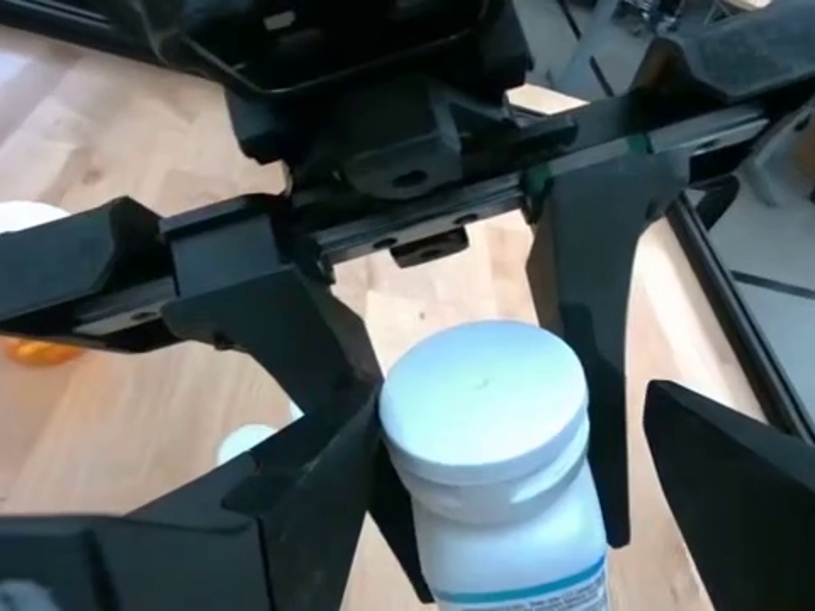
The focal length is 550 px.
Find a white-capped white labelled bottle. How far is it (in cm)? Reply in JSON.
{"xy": [483, 397], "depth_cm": 9.9}
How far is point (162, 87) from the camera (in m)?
0.43
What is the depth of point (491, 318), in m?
0.38
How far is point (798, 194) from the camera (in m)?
3.02
